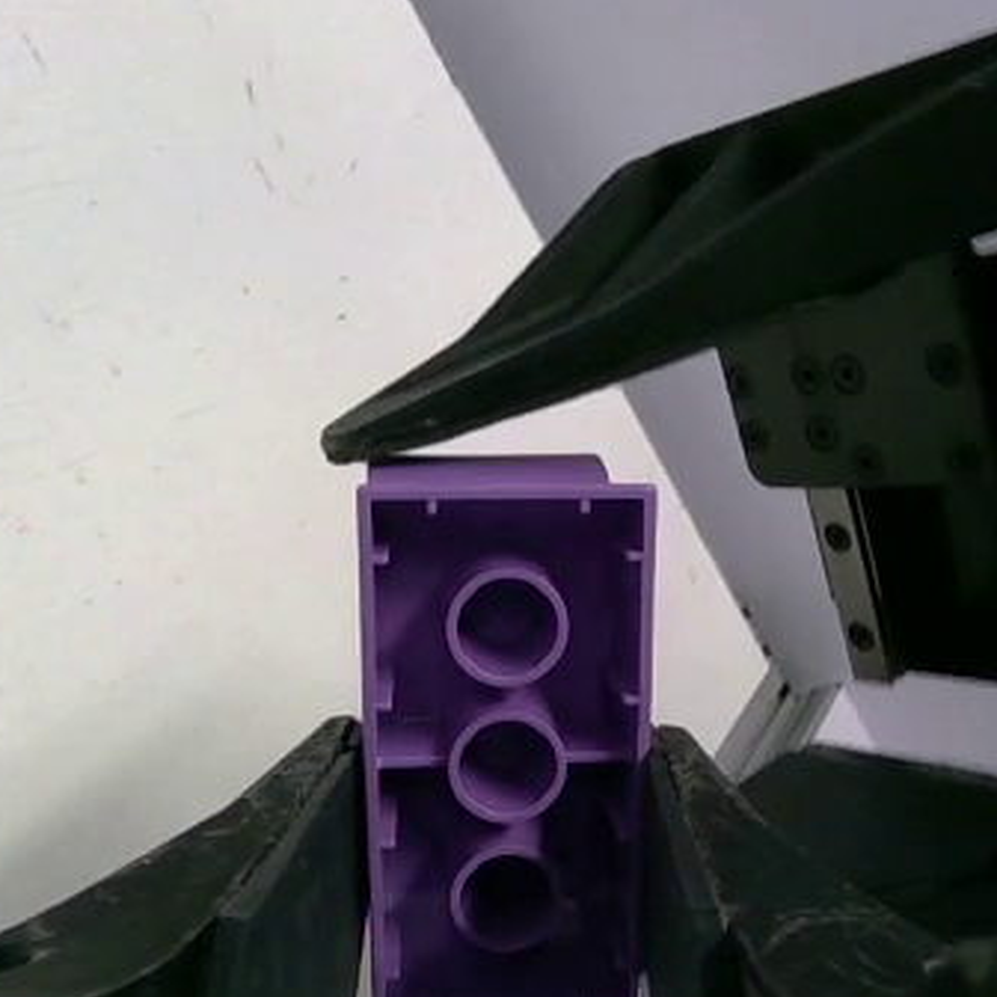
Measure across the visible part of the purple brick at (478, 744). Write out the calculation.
True size ~ 3.1 cm
Edge pixels: (367, 747), (649, 741)
Apparent size = sqrt((649 - 367)**2 + (747 - 741)**2) = 282 px
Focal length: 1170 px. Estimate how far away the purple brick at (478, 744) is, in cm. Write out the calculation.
Distance = focal length * true size / apparent size = 1170 * 3.1 / 282 = 12.9 cm
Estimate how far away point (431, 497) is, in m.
0.125
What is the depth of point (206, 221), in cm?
47.8
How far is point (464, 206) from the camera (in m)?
0.625
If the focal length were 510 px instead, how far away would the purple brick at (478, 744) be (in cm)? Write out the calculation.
Distance = focal length * true size / apparent size = 510 * 3.1 / 282 = 5.6 cm
